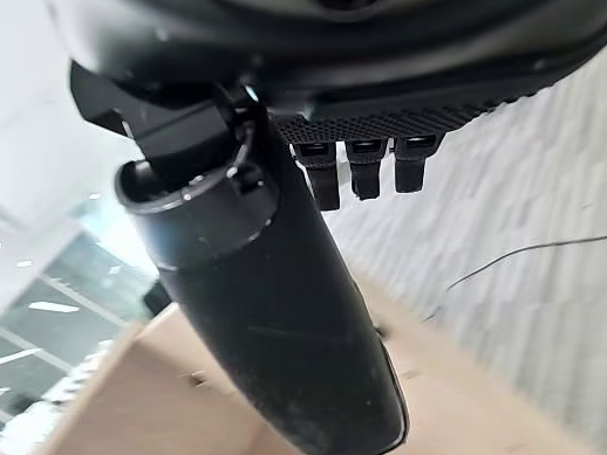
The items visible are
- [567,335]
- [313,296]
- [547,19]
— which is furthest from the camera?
[567,335]

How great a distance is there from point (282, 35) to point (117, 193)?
3.7cm

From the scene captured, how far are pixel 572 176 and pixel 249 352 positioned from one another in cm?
114.5

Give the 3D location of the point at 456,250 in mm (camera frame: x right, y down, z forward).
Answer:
(496, 76, 1128)

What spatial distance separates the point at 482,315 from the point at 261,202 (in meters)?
1.000

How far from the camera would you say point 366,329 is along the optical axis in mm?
72

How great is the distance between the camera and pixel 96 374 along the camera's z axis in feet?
1.605

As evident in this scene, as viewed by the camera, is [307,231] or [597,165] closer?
[307,231]

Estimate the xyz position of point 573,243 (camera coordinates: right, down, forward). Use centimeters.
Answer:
(64.1, 3.9, 81.5)

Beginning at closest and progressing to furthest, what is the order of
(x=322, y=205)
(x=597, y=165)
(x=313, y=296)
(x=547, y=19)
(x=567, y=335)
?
(x=547, y=19), (x=313, y=296), (x=322, y=205), (x=567, y=335), (x=597, y=165)

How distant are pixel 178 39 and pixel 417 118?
41mm

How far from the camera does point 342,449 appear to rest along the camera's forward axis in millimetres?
80

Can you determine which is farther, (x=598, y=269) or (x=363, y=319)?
(x=598, y=269)

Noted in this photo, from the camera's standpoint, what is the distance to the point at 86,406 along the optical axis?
467mm

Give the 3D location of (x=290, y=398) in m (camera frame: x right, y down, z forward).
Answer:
(-0.003, 0.035, 0.073)

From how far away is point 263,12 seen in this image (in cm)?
4.4

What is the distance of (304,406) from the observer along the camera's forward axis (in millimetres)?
74

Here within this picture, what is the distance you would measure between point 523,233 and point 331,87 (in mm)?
1072

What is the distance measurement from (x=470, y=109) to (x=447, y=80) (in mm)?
12

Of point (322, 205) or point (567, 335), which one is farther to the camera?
point (567, 335)

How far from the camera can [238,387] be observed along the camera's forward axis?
74 millimetres

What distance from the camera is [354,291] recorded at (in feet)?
0.231

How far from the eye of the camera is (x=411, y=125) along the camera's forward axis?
0.068m
